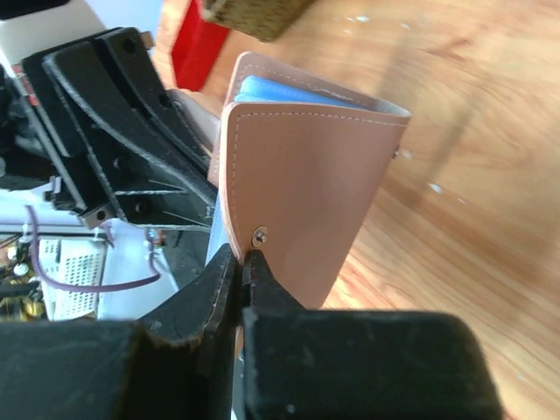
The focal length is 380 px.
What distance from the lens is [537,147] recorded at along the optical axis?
160 millimetres

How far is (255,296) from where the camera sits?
0.092m

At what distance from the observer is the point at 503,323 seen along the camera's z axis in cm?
16.7

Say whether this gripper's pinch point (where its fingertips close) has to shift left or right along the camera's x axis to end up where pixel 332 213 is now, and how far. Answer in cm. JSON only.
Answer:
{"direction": "right", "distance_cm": 3.7}

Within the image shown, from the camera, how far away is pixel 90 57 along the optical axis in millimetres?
174

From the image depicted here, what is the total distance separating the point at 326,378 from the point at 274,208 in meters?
0.103

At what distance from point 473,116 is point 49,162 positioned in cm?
30.5

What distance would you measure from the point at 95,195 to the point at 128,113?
0.189 ft

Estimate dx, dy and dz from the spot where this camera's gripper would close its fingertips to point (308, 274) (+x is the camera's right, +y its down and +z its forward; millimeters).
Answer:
(27, 11, 18)

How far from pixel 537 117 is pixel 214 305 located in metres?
0.155

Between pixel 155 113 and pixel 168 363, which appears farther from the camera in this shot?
pixel 155 113

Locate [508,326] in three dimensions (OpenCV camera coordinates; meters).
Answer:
(0.097, 0.050, 0.165)

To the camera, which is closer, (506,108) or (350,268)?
(506,108)

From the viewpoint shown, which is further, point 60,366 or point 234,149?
point 234,149

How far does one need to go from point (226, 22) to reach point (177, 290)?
327 mm

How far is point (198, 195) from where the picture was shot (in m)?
0.187

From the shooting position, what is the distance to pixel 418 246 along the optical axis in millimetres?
202

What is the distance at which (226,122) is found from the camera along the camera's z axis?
108mm

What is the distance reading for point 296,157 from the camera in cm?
12.9

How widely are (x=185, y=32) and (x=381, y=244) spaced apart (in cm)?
36.9

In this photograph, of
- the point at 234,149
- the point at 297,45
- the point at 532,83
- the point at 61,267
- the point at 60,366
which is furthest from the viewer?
the point at 61,267

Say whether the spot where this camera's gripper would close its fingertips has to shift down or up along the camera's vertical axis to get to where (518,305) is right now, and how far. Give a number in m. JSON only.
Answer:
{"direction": "down", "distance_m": 0.023}

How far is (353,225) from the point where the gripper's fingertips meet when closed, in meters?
0.054

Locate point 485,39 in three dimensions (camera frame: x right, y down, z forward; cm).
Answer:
(9.6, -8.0, 18.0)

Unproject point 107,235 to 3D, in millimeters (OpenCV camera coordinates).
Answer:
(-397, 59, 837)

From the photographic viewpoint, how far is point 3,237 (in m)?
0.730

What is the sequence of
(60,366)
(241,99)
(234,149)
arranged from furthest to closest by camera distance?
1. (241,99)
2. (234,149)
3. (60,366)
